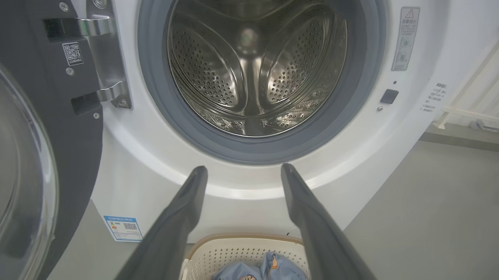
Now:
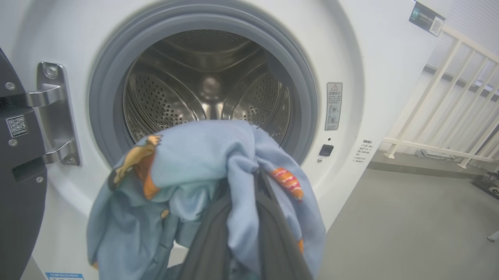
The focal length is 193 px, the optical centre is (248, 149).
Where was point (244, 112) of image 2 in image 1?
[282, 70]
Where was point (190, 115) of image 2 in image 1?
[226, 74]
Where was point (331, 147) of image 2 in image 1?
[396, 92]
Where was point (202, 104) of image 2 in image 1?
[240, 59]
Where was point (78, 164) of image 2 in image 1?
[129, 107]
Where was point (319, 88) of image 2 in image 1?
[391, 15]
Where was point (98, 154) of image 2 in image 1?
[148, 97]
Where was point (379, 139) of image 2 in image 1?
[456, 82]
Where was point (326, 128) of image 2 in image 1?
[392, 68]
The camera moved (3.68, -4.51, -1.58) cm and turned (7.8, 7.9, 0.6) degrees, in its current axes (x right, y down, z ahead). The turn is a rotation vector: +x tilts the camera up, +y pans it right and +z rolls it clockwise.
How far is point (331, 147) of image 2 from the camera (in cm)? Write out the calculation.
Same point in image 1: (396, 92)
Lens distortion: too large to triangulate
Depth ≈ 35.2 cm
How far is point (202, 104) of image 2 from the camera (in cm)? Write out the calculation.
Same point in image 1: (240, 59)
Lens distortion: small
Without the rotation = (240, 59) rotated by (-7.8, -7.9, -0.6) degrees = (213, 88)
Shift in y = 88 - 104 = -16 px
Pixels from centre = 88 - 149 = -61 px
Depth = (focal length × move down - pixels from centre × move ahead) / shift = (193 × (-4.51) - (-61) × (-1.58)) / (-16) = (-870.43 - 96.38) / (-16) = -966.81 / (-16) = 60.4 cm
